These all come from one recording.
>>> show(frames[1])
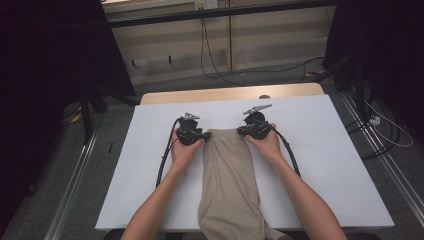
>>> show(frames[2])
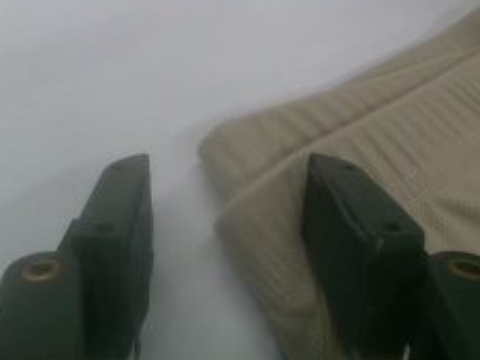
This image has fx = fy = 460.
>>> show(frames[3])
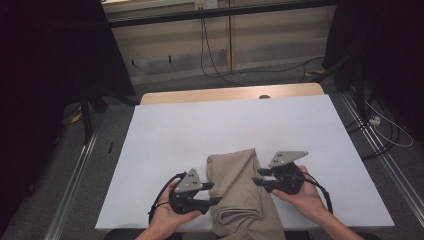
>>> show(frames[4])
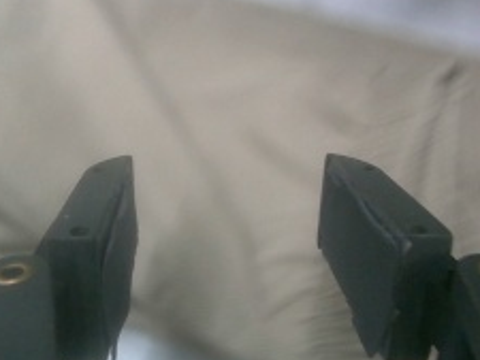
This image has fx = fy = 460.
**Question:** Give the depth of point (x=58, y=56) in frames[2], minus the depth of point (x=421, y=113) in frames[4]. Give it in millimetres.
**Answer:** -73 mm

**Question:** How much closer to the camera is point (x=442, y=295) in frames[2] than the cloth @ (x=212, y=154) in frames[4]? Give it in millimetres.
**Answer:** 109 mm

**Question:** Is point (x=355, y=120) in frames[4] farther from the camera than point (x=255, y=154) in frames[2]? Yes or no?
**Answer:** Yes

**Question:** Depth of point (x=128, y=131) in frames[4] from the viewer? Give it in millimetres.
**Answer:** Roughly 173 mm

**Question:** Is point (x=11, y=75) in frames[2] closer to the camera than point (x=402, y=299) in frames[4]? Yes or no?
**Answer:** No

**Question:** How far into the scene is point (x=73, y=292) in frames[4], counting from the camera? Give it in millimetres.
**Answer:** Roughly 67 mm

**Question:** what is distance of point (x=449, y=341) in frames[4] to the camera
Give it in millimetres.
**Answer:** Roughly 72 mm

